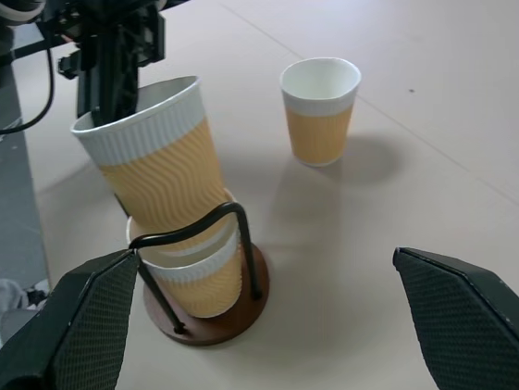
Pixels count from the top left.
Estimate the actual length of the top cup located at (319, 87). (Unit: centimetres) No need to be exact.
Roughly 10 centimetres
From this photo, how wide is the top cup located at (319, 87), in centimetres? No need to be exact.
Roughly 6 centimetres
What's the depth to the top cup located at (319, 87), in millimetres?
Roughly 366 millimetres
